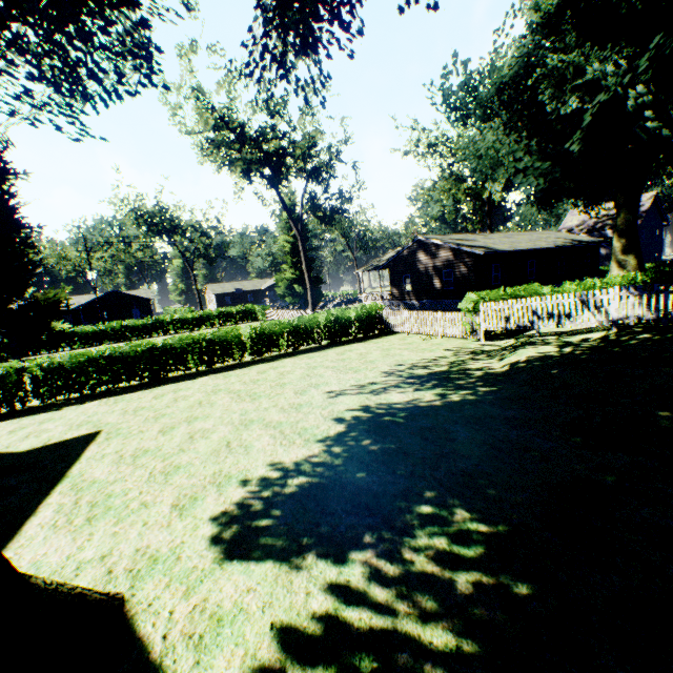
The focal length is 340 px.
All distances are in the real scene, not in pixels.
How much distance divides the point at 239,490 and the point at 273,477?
2.07 feet

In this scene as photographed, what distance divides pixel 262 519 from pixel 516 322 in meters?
12.6

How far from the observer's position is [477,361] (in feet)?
40.6

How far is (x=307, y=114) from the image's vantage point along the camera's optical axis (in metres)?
24.2

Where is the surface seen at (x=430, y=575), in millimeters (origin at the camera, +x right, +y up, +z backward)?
(1064, -2704, -3803)

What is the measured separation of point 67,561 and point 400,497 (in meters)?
4.79

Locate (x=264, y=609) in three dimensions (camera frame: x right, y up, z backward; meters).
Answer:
(-0.78, -2.94, -3.63)

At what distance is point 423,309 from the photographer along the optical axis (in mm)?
33094

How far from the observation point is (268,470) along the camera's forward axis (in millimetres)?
6449

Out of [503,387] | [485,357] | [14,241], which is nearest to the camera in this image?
[503,387]

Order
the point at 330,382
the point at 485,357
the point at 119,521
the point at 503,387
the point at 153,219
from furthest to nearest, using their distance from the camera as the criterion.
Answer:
the point at 153,219, the point at 485,357, the point at 330,382, the point at 503,387, the point at 119,521

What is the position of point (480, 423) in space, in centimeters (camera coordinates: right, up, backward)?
(316, -191, -741)

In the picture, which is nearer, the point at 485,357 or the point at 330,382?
the point at 330,382

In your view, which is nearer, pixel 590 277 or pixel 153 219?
pixel 590 277

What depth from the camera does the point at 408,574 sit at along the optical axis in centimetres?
385

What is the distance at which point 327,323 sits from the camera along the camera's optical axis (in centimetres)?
1920

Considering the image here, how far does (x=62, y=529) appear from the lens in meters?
5.39

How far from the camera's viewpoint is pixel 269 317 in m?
39.7

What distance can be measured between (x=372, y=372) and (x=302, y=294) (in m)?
33.1

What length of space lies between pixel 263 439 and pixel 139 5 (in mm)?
8597

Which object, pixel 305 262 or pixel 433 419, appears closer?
pixel 433 419

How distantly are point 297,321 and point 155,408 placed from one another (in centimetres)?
892

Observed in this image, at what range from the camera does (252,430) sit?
8.43 m
